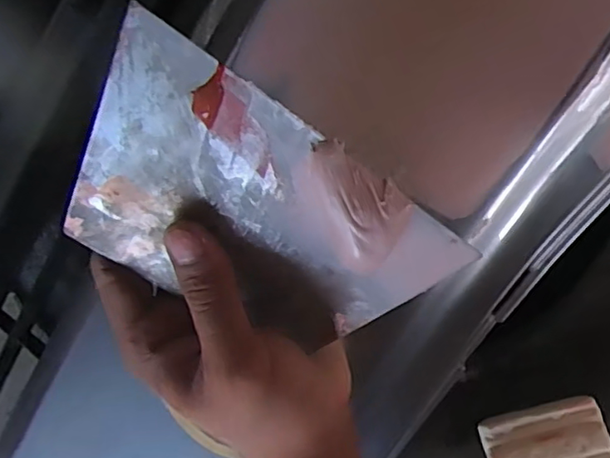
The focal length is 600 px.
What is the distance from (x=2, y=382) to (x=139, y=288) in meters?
0.229

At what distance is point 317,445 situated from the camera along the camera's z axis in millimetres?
246

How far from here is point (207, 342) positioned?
225 mm

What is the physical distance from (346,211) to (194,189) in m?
0.058

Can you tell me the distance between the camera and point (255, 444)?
23.7cm

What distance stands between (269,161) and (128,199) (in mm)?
58

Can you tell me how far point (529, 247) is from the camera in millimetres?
312

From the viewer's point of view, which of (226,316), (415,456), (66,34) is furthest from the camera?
(415,456)

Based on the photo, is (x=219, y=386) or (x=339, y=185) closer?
(x=339, y=185)

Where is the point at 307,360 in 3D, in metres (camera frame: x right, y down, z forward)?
(0.001, 0.055, 0.248)

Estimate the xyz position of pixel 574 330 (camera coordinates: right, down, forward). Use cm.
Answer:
(17.7, 6.7, 38.8)

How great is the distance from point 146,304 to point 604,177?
9.23 inches

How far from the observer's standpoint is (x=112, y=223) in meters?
0.235

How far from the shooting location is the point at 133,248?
241 millimetres

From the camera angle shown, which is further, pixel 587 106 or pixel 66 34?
pixel 66 34

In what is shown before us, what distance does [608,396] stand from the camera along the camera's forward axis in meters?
0.373

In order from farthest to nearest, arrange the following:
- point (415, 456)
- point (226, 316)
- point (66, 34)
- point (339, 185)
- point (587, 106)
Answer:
point (415, 456) → point (66, 34) → point (587, 106) → point (226, 316) → point (339, 185)

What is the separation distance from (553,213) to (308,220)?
0.155 meters

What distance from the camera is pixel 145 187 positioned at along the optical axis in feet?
0.734

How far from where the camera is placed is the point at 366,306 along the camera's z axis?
243mm

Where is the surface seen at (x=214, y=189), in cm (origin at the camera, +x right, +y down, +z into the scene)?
(-3.3, -1.4, 22.1)

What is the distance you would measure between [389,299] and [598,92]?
0.525ft

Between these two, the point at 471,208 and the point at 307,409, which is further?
the point at 471,208
